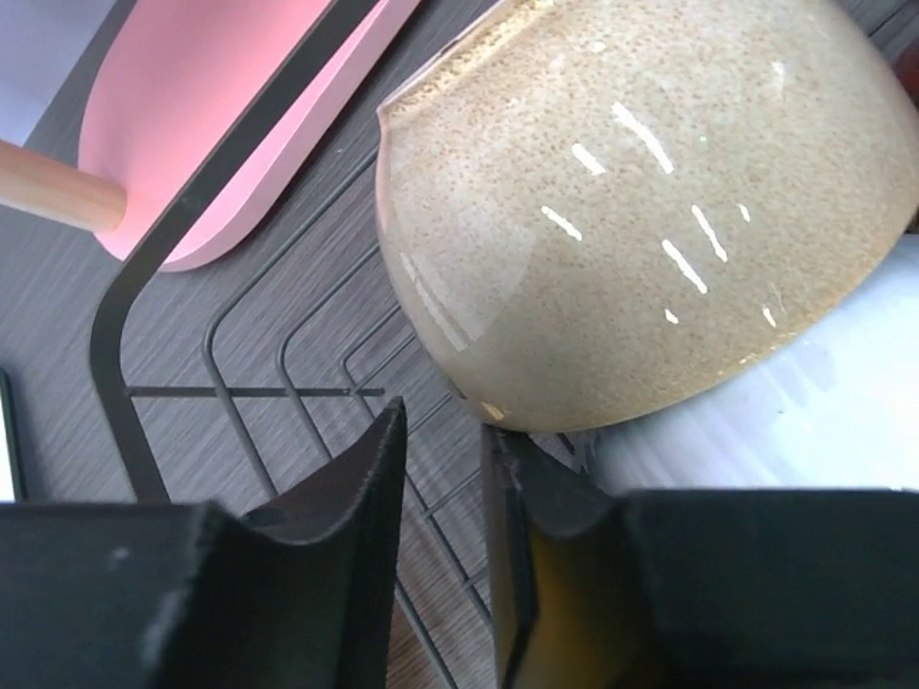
Q: Is the beige bowl @ (629, 193) less than 3.7 cm from the gripper's fingertips?
A: No.
